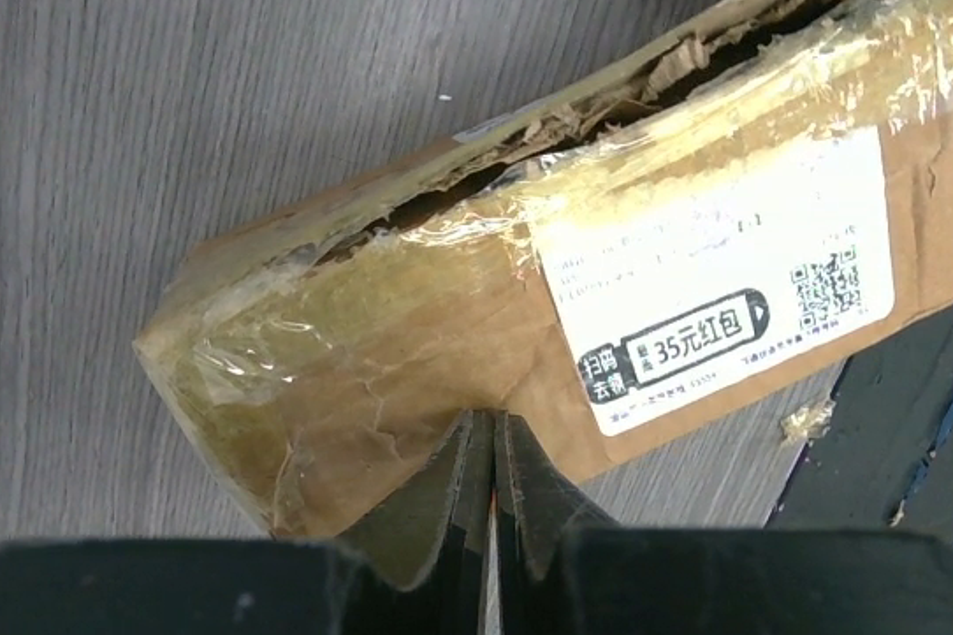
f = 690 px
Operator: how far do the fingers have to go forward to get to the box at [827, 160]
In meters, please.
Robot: 0.036 m along the approach axis.
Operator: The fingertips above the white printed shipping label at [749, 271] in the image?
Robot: No.
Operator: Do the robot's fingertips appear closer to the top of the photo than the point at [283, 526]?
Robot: Yes.
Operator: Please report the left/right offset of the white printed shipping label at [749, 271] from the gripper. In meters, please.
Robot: Maybe 0.056 m right.
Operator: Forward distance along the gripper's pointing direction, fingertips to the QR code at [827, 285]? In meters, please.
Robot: Approx. 0.025 m.
